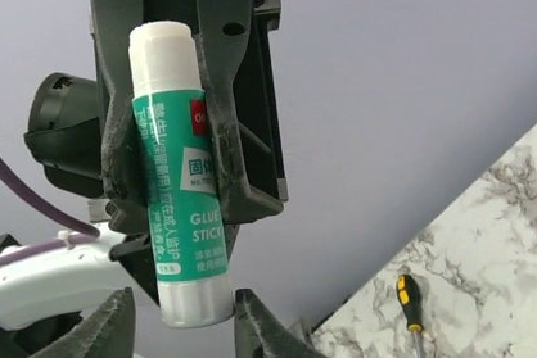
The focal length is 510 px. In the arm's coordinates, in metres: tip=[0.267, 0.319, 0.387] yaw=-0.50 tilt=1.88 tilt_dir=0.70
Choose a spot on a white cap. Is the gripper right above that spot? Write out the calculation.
White cap: pixel (163, 49)
Going straight down, the gripper lands: below the picture
Offset right in the picture ≈ 0.051 m
Offset up in the picture ≈ -0.001 m
Picture right, in the arm's axes = (cos(yaw), sin(yaw)) = (cos(-0.50), sin(-0.50)) = (0.878, -0.479)
Picture up, in the arm's axes = (-sin(yaw), cos(yaw)) = (0.479, 0.878)
Move = offset right × picture right + offset up × picture up = 0.051 × (0.878, -0.479) + (-0.001) × (0.479, 0.878) = (0.044, -0.025) m
Goal = tip + move = (0.267, 0.319) + (0.044, -0.025) = (0.311, 0.294) m
Distance to move = √(0.044² + (-0.025)²) = 0.051 m
Lined up (within 0.02 m)? 0.051 ≥ 0.02, so no
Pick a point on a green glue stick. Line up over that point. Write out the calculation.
Green glue stick: pixel (168, 95)
Going straight down, the gripper lands: below the picture
Offset right in the picture ≈ 0.044 m
Offset up in the picture ≈ -0.007 m (measured in the arm's xy plane; from this camera angle, the point appears above the landing spot)
Picture right, in the arm's axes = (cos(yaw), sin(yaw)) = (cos(-0.50), sin(-0.50)) = (0.878, -0.479)
Picture up, in the arm's axes = (-sin(yaw), cos(yaw)) = (0.479, 0.878)
Move = offset right × picture right + offset up × picture up = 0.044 × (0.878, -0.479) + (-0.007) × (0.479, 0.878) = (0.035, -0.027) m
Goal = tip + move = (0.267, 0.319) + (0.035, -0.027) = (0.302, 0.292) m
Distance to move = √(0.035² + (-0.027)²) = 0.044 m
Lined up before moving (within 0.02 m)? 0.044 ≥ 0.02, so no
